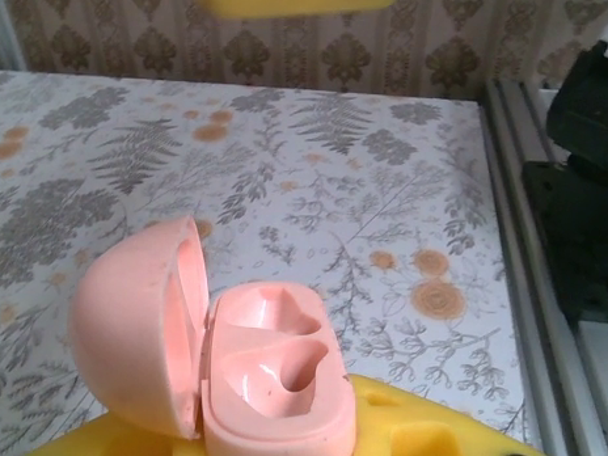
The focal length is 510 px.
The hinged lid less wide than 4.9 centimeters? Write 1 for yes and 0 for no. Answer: 1
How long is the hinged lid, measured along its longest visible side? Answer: Roughly 3.0 centimeters
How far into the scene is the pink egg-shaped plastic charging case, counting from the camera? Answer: Roughly 7.2 centimeters
